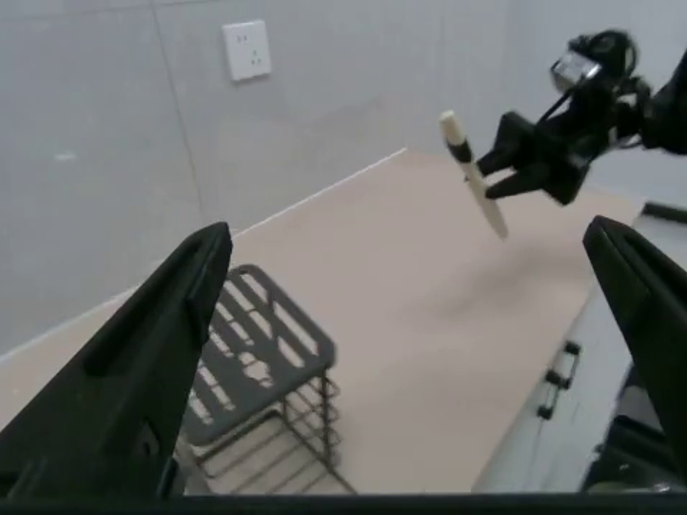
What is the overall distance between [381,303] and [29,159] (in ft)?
1.612

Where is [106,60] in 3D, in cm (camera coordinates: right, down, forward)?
(-31.1, -26.0, 64.2)

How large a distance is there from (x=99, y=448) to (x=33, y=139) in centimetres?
65.7

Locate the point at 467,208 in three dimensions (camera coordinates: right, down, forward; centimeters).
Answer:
(25.9, -10.3, 95.8)

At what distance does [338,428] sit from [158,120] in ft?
1.701

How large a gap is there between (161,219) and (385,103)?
0.634m

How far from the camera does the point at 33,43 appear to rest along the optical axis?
578 mm

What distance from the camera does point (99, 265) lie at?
0.710m

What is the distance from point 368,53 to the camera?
41.01 inches

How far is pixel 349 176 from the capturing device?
1.110m

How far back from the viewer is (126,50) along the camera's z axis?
65.8cm

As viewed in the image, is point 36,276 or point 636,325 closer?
point 636,325

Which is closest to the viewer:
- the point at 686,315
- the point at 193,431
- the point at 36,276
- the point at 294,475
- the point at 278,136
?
the point at 686,315

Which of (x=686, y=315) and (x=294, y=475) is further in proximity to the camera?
(x=294, y=475)

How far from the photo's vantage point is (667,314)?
9.1 cm

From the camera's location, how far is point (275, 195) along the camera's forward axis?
94.1cm

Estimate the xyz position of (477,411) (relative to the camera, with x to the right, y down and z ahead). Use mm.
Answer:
(153, 176, 520)

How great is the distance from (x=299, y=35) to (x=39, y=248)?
565mm

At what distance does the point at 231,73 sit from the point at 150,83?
5.62 inches

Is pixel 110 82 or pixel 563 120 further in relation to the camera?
pixel 110 82

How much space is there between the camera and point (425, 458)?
1.555 feet

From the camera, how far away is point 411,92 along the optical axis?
4.014 feet

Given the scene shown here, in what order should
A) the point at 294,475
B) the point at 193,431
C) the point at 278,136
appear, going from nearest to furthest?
the point at 193,431 → the point at 294,475 → the point at 278,136
